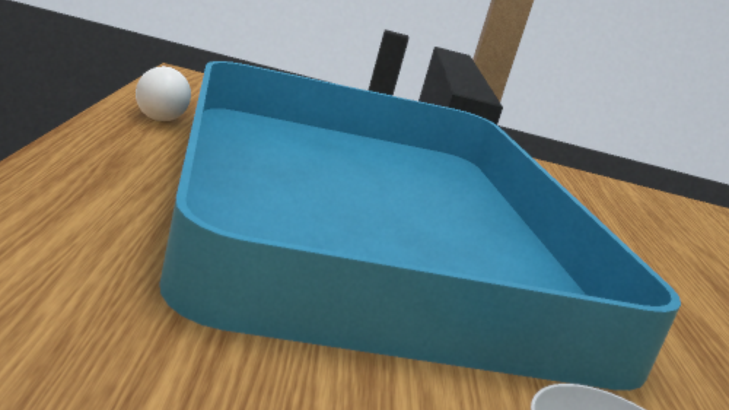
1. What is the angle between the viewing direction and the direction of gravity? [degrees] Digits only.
69
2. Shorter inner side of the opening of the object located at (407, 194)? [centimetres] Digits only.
25
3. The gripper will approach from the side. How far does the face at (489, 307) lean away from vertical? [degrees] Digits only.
0
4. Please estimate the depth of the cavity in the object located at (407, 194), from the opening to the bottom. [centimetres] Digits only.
4
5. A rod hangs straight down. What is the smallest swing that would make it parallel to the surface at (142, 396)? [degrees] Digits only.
90
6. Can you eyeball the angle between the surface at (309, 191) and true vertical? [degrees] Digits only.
90
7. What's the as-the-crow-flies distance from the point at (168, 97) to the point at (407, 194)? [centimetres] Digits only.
19
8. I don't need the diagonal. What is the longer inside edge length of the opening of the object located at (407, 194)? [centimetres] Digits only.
33
